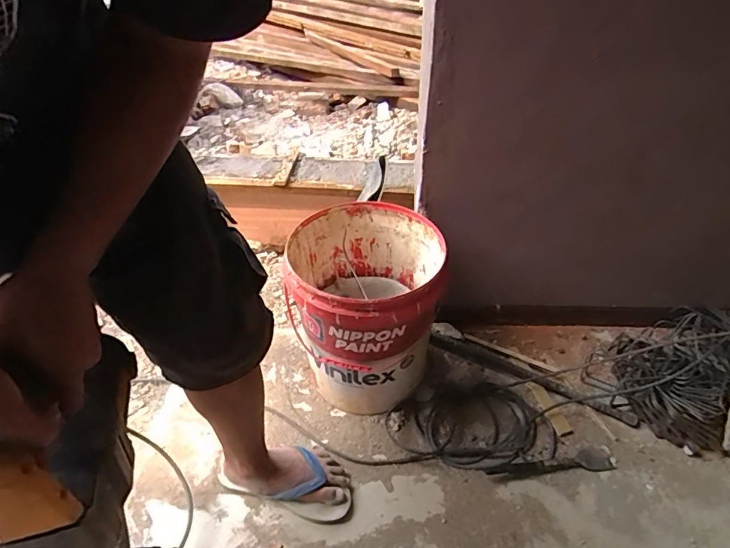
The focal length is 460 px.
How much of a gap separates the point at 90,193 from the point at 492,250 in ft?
3.548

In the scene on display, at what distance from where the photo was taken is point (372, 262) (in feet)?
3.617

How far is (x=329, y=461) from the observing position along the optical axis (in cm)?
94.4

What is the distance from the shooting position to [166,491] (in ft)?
3.044

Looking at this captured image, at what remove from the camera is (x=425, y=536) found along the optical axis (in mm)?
851

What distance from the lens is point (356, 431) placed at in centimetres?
100.7

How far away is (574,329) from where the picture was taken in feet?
4.061

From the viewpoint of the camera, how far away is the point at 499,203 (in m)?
1.239

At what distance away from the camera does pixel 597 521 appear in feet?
2.861

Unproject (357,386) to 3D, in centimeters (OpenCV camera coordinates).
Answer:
(-1.3, 23.3, 95.9)

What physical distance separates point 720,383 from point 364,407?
817mm

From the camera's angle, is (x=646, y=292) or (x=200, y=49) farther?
(x=646, y=292)

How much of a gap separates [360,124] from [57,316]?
1.770 metres

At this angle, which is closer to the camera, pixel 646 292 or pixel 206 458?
pixel 206 458

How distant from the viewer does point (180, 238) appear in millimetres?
510

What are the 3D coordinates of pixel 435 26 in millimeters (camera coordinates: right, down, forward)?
(120, -415, 770)

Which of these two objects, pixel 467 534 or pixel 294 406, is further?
pixel 294 406

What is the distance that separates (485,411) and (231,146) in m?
1.484

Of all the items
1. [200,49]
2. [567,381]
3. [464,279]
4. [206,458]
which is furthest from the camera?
[464,279]

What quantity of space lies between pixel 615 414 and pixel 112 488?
101.1 centimetres

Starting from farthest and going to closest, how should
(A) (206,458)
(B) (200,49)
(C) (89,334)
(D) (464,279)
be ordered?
(D) (464,279) > (A) (206,458) > (C) (89,334) > (B) (200,49)

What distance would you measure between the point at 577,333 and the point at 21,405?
3.956 ft

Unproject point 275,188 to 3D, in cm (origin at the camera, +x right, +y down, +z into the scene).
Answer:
(-26.7, -25.8, 141.4)
